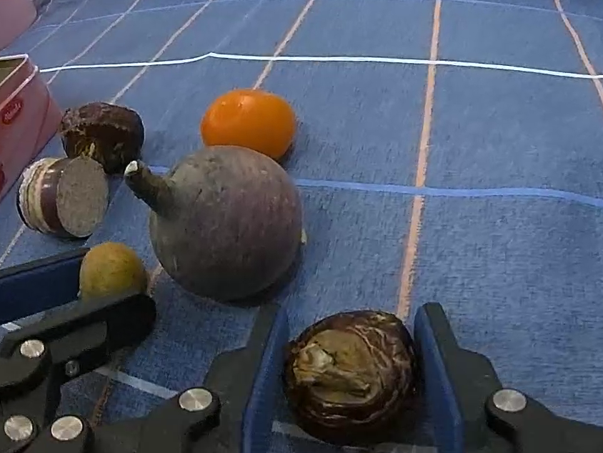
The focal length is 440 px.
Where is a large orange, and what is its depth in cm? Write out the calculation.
Position in the image: (248, 118)
Edges: (205, 112), (295, 130)
Apparent span = √((295 - 205)² + (130 - 112)²) = 92 px
Physical span ≈ 3.7 cm
Distance = focal length · physical span / apparent span = 440 · 3.7 / 92 = 17.7 cm
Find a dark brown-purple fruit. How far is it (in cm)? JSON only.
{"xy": [106, 134], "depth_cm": 17.0}
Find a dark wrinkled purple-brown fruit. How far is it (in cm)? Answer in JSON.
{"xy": [351, 366], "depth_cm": 9.9}
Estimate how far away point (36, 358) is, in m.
0.083
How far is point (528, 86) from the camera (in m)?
0.200
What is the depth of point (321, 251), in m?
0.149
